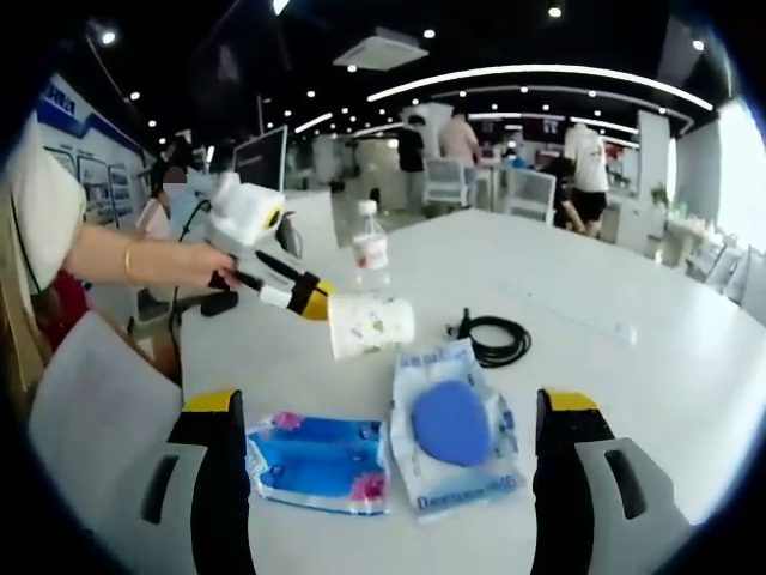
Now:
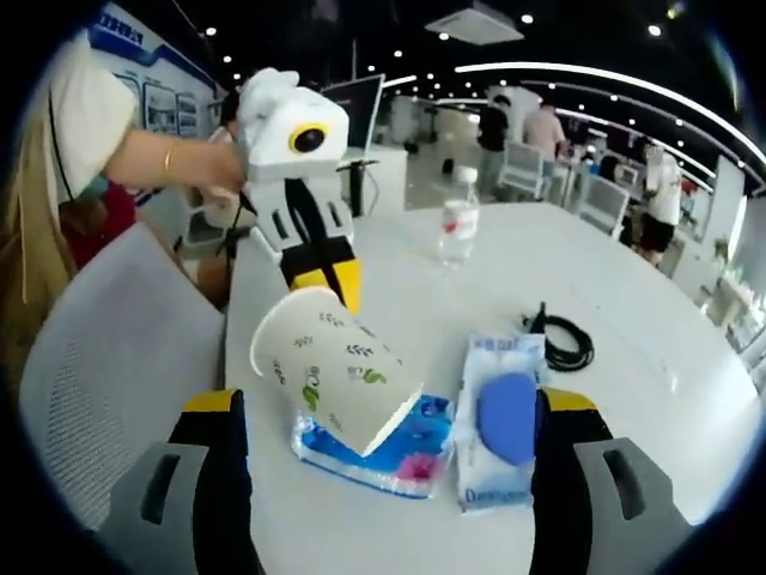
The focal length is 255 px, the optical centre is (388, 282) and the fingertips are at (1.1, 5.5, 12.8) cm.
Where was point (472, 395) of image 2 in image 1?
[405, 412]
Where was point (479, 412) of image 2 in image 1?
[415, 425]
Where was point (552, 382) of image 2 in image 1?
[486, 380]
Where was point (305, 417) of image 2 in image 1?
[260, 459]
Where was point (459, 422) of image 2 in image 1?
[395, 438]
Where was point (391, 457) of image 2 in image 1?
[343, 481]
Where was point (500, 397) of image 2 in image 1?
[435, 406]
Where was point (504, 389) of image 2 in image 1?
[437, 399]
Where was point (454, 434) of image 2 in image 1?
[391, 450]
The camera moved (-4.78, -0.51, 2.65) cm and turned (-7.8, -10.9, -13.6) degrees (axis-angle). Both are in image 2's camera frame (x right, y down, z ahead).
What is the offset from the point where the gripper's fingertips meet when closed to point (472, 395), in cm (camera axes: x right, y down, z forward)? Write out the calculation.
Match in image 1: (405, 412)
Lens distortion: too large to triangulate
Depth: about 22.9 cm
Right of the camera: about 8.5 cm
Down from the camera: about 11.4 cm
From the fingertips = (right, down, depth) - fingertips = (8.5, 11.4, 22.9) - (1.1, 5.5, 12.8) = (7.4, 5.9, 10.1) cm
Is that point where the fingertips would close? no
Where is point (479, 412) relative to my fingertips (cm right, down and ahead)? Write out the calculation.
Match in image 1: (415, 425)
Lens distortion: too large to triangulate
Depth: about 21.1 cm
Right of the camera: about 8.8 cm
Down from the camera: about 12.5 cm
From the fingertips = (right, down, depth) - fingertips = (8.8, 12.5, 21.1) - (1.1, 5.5, 12.8) = (7.7, 7.0, 8.3) cm
Is that point where the fingertips would close? no
